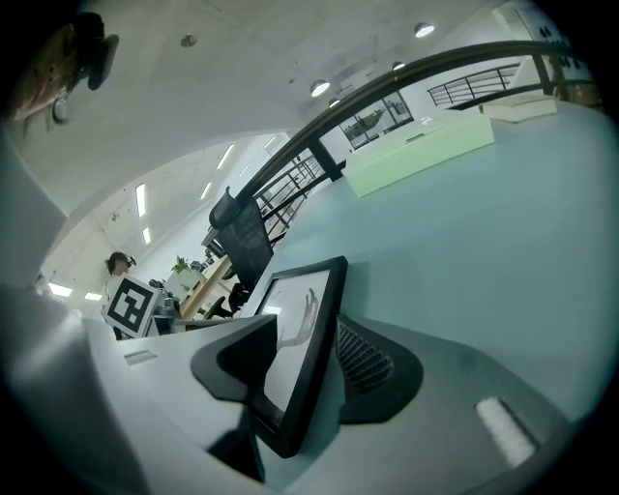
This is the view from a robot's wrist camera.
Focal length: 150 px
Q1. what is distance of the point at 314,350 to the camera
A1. 0.112 m

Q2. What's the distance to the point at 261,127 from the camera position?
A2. 2.794 m

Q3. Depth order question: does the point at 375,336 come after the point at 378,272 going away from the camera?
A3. no

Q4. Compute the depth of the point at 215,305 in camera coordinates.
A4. 0.794 m

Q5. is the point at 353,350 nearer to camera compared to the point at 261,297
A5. yes

